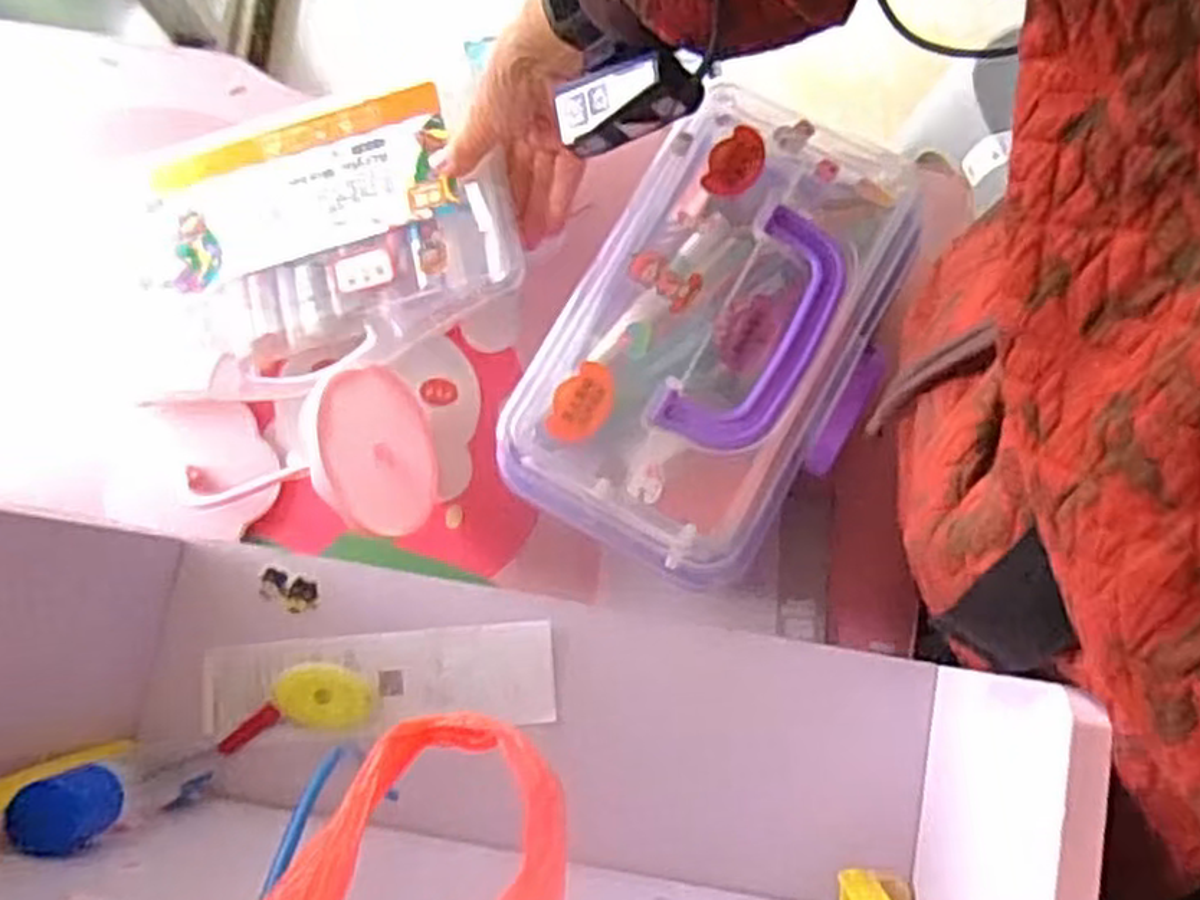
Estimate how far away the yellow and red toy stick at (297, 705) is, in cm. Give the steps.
Edges: (217, 742), (376, 709)
Physical size: about 7.7 cm
Size in the image = sqrt((376 - 217)^2 + (742 - 709)^2) = 162 px
Focal length: about 990 px
Distance = focal length * physical size / size in the image = 990 * 7.7 / 162 = 47.1 cm
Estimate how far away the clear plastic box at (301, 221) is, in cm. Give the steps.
Edges: (128, 318), (506, 201)
Physical size: about 24.1 cm
Size in the image = sqrt((506 - 128)^2 + (318 - 201)^2) = 396 px
Distance = focal length * physical size / size in the image = 990 * 24.1 / 396 = 60.2 cm
